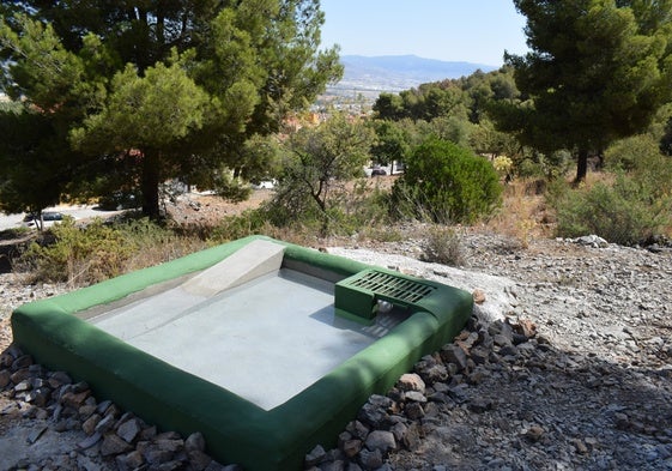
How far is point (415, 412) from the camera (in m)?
2.756
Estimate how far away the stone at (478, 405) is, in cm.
286.5
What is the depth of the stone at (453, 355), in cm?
331.4
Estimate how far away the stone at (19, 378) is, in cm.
310.2
